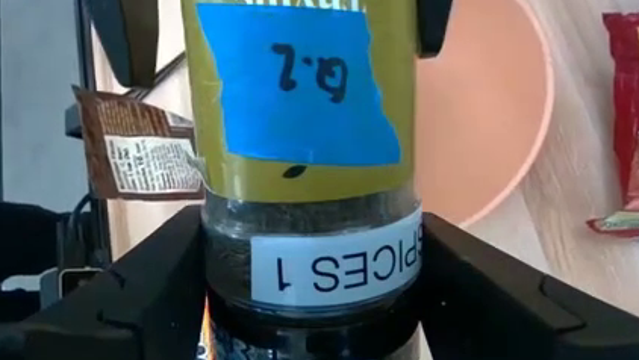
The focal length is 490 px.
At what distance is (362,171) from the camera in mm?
79

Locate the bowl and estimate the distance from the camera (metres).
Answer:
[492,100], 0.272 metres

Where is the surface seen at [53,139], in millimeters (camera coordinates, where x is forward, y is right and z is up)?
(1720, -988, 147)

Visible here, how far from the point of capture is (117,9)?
0.098m

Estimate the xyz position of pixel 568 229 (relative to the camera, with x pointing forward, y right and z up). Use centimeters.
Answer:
(27.4, 12.9, -2.5)

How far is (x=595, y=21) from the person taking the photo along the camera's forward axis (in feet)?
0.915

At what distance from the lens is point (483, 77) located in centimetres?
27.2

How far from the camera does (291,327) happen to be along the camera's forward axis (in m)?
0.083

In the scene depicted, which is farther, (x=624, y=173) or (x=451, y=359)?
(x=624, y=173)

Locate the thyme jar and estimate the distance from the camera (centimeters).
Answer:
[296,85], 7.3 centimeters

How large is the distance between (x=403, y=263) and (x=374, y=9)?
42mm

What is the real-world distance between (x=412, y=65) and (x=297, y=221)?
3.3 centimetres

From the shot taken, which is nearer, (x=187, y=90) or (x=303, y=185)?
(x=303, y=185)

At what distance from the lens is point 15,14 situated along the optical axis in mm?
1956

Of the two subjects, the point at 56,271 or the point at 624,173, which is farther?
the point at 56,271

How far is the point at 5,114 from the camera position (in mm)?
1883

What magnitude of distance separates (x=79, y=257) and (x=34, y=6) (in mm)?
1982

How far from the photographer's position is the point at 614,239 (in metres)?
0.265
